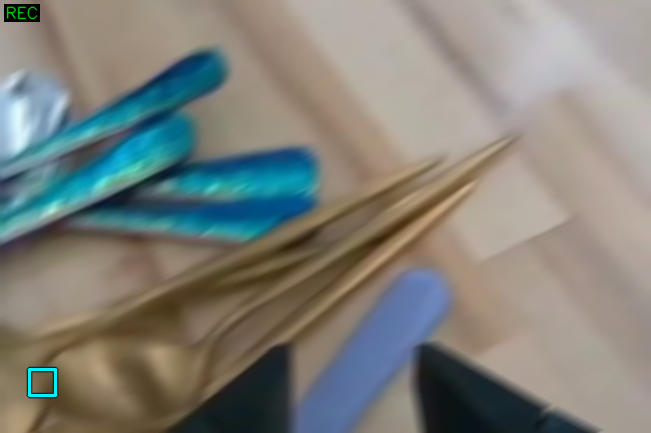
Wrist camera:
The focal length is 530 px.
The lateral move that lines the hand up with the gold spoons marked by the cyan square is 8 cm left.
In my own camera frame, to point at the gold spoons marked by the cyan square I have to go down.
